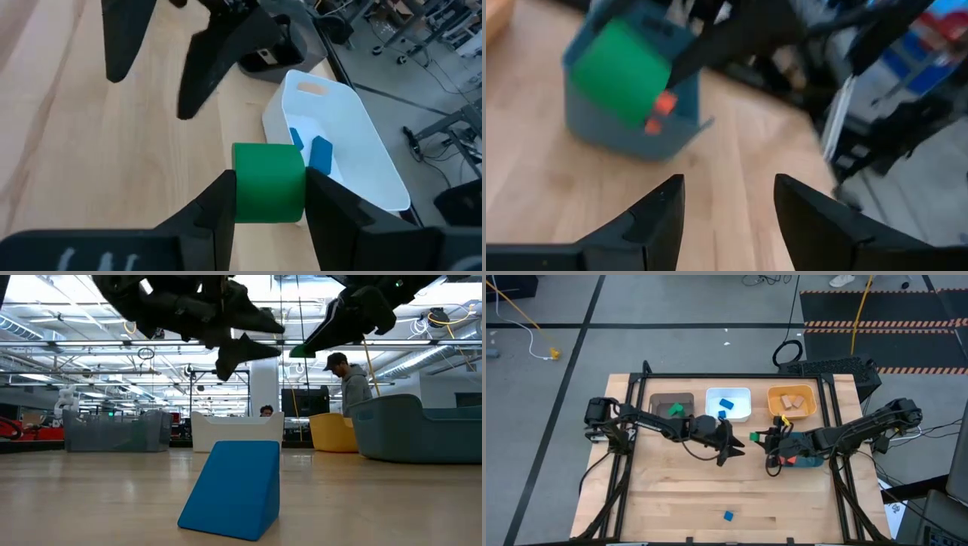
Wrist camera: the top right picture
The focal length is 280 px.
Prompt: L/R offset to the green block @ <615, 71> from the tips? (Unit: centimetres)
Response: left 4.2 cm

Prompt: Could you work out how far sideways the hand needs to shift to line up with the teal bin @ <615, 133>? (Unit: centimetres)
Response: left 9.0 cm

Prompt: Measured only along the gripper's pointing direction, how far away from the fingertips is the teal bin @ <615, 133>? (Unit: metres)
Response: 0.148 m

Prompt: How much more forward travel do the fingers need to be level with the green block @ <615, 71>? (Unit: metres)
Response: 0.009 m

